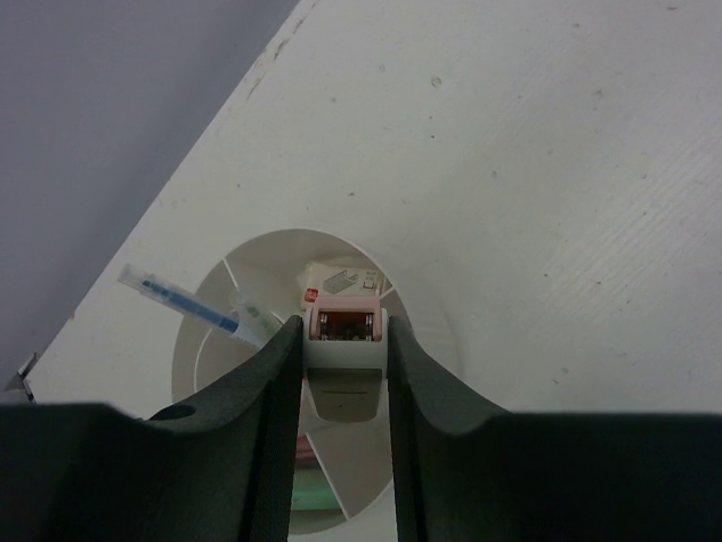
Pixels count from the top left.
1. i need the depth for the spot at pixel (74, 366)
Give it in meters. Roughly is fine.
0.43 m.
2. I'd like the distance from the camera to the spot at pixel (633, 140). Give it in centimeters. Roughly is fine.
25 cm.
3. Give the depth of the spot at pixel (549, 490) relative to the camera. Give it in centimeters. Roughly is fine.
4 cm.
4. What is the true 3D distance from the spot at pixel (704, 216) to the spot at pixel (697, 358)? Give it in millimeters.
74 mm.
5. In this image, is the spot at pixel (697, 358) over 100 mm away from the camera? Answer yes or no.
Yes.
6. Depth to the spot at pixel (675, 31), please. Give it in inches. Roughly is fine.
10 in.
